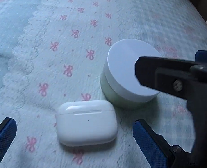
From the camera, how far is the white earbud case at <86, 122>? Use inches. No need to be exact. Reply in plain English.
About 5 inches.
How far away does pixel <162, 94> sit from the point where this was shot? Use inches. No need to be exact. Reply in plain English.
7 inches.
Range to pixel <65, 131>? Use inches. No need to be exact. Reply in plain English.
About 4 inches from the camera.
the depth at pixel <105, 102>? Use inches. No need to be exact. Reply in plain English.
It's roughly 5 inches from the lens.
